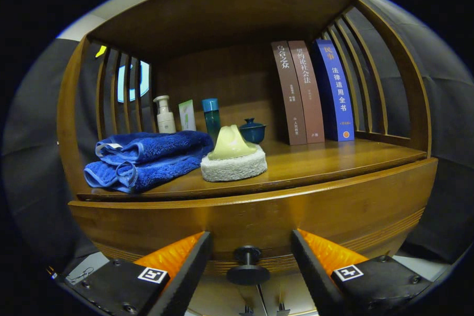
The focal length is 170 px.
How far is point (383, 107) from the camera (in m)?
0.221
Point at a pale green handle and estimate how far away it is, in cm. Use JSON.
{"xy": [231, 145], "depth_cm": 17.3}
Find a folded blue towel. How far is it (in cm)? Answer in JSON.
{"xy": [148, 159], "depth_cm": 17.8}
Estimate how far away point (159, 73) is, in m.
0.419
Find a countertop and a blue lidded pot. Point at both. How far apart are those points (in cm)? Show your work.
Countertop: at (330, 164), depth ≈ 16.9 cm
Blue lidded pot: at (253, 130), depth ≈ 35.4 cm
Offset in the image plane ≈ 11.7 cm
Depth offset = 35.4 - 16.9 = 18.5 cm
Distance = sqrt(offset in the image plane^2 + depth offset^2) = sqrt(11.7^2 + 18.5^2) = 21.9 cm
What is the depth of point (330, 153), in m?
0.220
